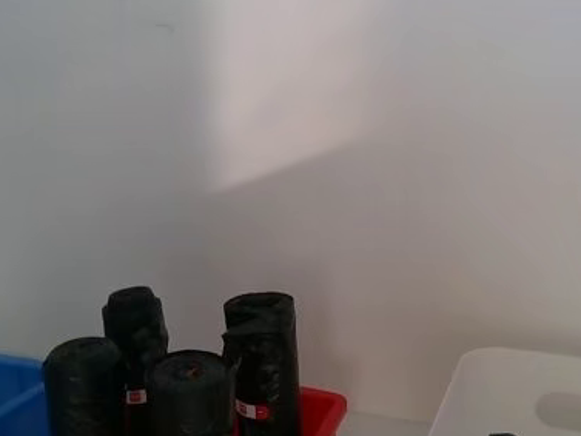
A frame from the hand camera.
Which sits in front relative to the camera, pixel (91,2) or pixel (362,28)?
Pixel (362,28).
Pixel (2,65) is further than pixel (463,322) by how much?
11.1cm.
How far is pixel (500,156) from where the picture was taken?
47.7cm.
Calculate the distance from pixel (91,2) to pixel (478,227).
39.7cm.
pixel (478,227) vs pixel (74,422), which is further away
Pixel (478,227).
